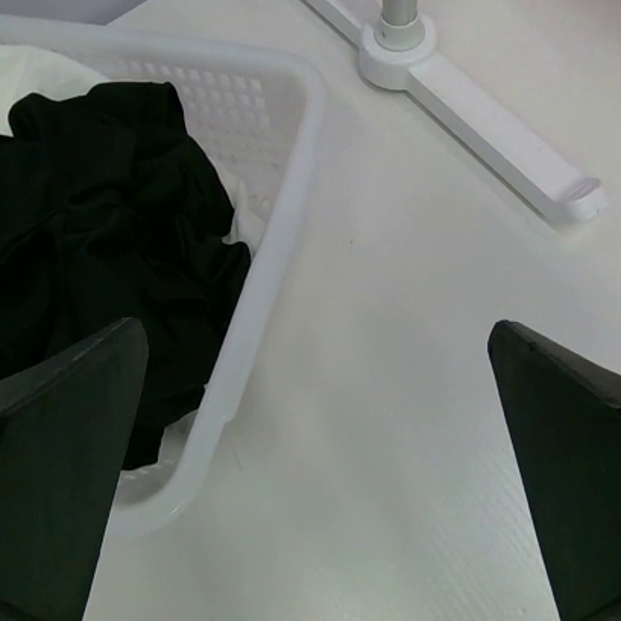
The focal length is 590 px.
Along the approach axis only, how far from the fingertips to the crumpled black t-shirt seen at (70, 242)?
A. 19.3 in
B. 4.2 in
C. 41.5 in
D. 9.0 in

B

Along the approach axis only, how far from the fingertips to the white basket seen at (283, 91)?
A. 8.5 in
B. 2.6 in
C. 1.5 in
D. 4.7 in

A

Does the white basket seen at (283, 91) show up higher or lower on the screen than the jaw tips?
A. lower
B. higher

B

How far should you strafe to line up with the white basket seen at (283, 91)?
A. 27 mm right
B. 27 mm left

B

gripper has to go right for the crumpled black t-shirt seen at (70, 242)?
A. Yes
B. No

B

